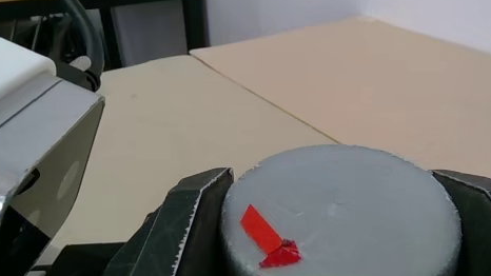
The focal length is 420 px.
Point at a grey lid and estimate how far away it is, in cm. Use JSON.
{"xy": [371, 222], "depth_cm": 7.7}
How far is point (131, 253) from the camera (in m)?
0.064
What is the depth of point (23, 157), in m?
0.078
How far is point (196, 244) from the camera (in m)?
0.068
